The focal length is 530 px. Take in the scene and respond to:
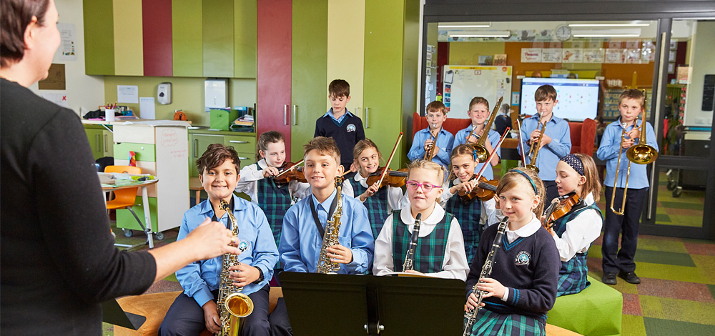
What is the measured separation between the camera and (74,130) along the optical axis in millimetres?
903

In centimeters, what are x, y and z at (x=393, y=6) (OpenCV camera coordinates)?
(34, -153, 501)

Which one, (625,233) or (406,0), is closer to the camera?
(625,233)

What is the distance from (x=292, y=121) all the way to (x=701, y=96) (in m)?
3.98

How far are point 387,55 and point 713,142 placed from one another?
127 inches

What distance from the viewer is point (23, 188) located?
2.90 ft

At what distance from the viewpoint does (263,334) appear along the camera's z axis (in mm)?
2113

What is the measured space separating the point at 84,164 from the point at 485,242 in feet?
5.43

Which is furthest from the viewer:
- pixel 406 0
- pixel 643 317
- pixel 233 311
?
pixel 406 0

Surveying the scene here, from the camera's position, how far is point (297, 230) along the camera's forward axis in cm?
252

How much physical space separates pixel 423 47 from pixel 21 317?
499 centimetres

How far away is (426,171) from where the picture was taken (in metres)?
2.40

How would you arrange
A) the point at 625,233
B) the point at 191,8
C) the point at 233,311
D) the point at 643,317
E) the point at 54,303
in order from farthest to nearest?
the point at 191,8 → the point at 625,233 → the point at 643,317 → the point at 233,311 → the point at 54,303

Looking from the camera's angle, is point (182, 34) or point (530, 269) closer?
point (530, 269)

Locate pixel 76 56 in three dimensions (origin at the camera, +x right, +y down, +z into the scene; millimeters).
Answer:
(-3583, -1429, 6730)

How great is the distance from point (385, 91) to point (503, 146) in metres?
1.25

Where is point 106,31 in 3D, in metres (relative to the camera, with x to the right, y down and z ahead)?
(-3.12, -1.69, 6.55)

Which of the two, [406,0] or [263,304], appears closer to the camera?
[263,304]

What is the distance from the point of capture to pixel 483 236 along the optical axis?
222 centimetres

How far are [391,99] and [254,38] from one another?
6.79ft

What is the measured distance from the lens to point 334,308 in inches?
69.5

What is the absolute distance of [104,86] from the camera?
7242mm

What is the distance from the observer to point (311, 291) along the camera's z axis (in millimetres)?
1747
